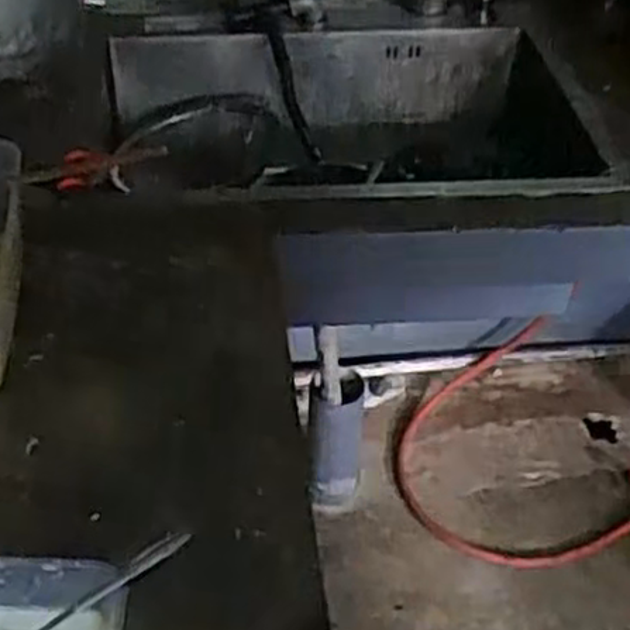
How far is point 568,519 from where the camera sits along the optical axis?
1.706 metres

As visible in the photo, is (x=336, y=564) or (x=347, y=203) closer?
(x=347, y=203)

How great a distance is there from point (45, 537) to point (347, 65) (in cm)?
83.2

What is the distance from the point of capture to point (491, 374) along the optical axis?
1944mm

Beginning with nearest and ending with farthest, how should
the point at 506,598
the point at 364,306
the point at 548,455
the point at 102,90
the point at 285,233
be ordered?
the point at 285,233 → the point at 364,306 → the point at 102,90 → the point at 506,598 → the point at 548,455

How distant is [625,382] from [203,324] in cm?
128.7

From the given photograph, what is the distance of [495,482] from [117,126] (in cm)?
94.6

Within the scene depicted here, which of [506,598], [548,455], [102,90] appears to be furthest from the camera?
[548,455]

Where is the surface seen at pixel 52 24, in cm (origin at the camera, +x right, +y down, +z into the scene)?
(-32.5, -36.0, 120.8)

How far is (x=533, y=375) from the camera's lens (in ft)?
6.381

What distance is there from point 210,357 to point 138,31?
0.607 meters

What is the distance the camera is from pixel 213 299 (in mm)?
884

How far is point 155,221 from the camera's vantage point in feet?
3.290

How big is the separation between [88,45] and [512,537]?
104.4 cm

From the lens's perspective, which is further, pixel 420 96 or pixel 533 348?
pixel 533 348

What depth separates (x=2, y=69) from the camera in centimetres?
112.6

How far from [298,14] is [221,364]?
618 millimetres

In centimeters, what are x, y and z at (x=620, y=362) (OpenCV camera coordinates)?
(60.6, 9.5, 196.4)

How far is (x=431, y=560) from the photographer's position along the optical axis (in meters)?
1.631

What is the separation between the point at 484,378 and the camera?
193.9cm

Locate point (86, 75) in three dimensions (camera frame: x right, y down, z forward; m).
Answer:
(-0.288, -0.302, 1.228)

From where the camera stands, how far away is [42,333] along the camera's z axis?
2.704ft
